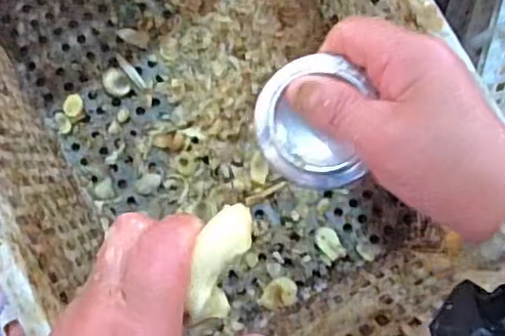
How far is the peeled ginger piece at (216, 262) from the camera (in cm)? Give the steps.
Edges: (237, 203), (196, 322)
True size ~ 5.6 cm
Apparent size = sqrt((237 - 196)**2 + (322 - 203)**2) = 126 px
Focal length ~ 600 px
Depth = focal length * true size / apparent size = 600 * 5.6 / 126 = 26.7 cm
